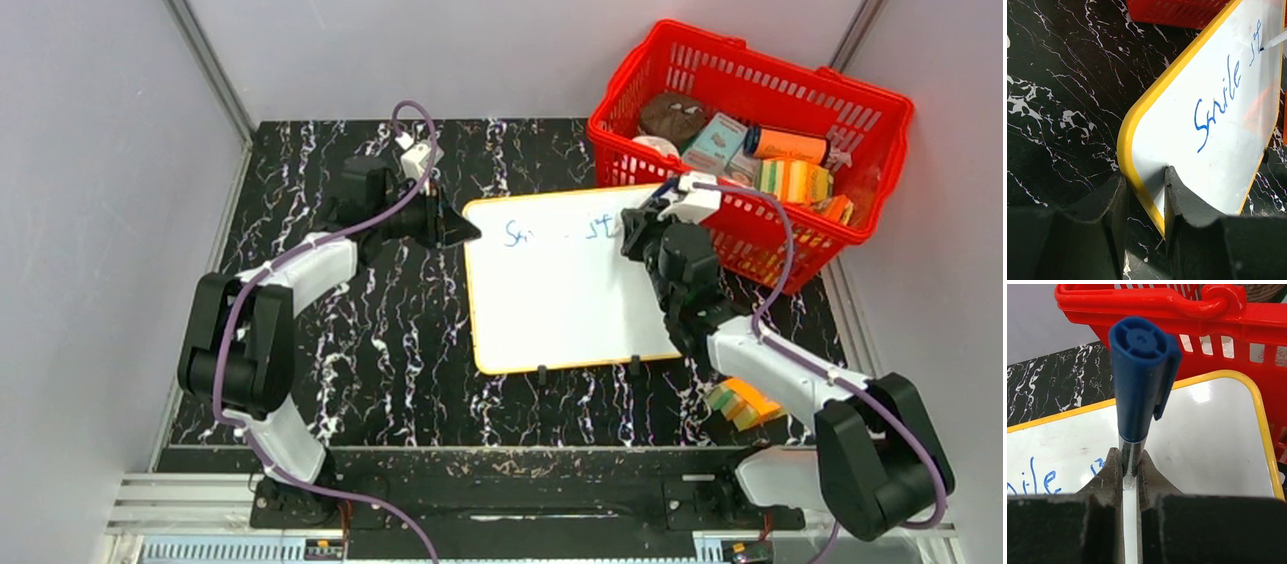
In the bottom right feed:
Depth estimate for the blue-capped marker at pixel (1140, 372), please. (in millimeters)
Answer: Approximately 48 mm.
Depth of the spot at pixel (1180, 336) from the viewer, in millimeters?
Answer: Approximately 173 mm.
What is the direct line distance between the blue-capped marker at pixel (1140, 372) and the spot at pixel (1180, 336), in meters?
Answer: Approximately 0.139 m.
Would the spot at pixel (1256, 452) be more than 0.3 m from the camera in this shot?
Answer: No.
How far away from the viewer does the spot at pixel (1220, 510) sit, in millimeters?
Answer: Approximately 33 mm.
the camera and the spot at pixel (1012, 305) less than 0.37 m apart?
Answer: No.
